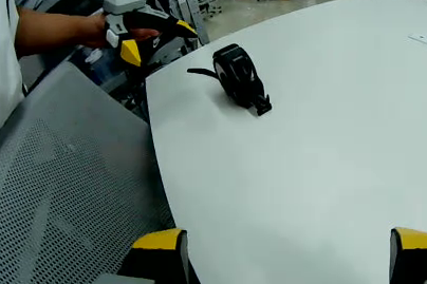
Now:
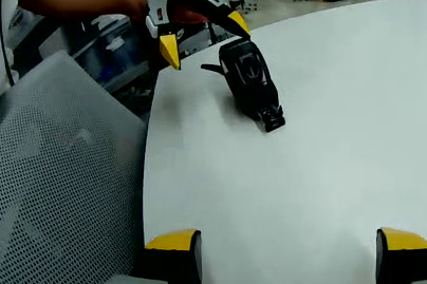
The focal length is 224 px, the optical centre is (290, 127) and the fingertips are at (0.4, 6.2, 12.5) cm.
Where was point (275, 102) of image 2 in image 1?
[261, 93]
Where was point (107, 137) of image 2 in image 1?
[116, 139]
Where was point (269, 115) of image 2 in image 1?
[259, 102]
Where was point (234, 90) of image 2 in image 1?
[227, 87]
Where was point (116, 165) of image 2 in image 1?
[131, 161]
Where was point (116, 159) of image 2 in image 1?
[130, 157]
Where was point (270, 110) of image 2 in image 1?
[258, 99]
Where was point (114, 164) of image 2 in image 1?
[129, 160]
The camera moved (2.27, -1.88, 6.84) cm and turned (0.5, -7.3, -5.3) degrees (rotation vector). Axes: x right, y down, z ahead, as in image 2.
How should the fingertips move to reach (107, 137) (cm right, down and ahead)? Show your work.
In image 1: (116, 139)
Lens distortion: too large to triangulate
Depth ≈ 22.2 cm
Right of the camera ≈ -24.2 cm
Down from the camera ≈ 1.3 cm
Offset = (right, down, depth) − fingertips = (-24.2, 1.3, 22.2) − (0.4, 6.2, 12.5) = (-24.6, -4.9, 9.7) cm
Is that point where the fingertips would close? no
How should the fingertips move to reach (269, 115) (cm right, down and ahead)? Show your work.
In image 1: (259, 102)
Lens distortion: small
Without the rotation = (259, 102) rotated by (-0.5, 7.3, 5.3) degrees = (290, 103)
Disparity in x = 290 − 269 = 21 px
Pixels from centre = 290 − 290 = 0 px
Depth = (focal length × move right − pixels from centre × move ahead) ÷ disparity = (224 × 2.27 − 0 × 6.84) ÷ 21 = (508.48 − 0) ÷ 21 = 508.48 ÷ 21 = 24.2 cm
Right of the camera = (x − centre x) × depth ÷ focal length = (269 − 290) × 24.2 ÷ 224 = -2.3 cm
Down from the camera = (y − centre y) × depth ÷ focal length = (115 − 127) × 24.2 ÷ 224 = -1.3 cm
Offset = (right, down, depth) − fingertips = (-2.3, -1.3, 24.2) − (0.4, 6.2, 12.5) = (-2.7, -7.5, 11.7) cm
Is that point where the fingertips would close? no
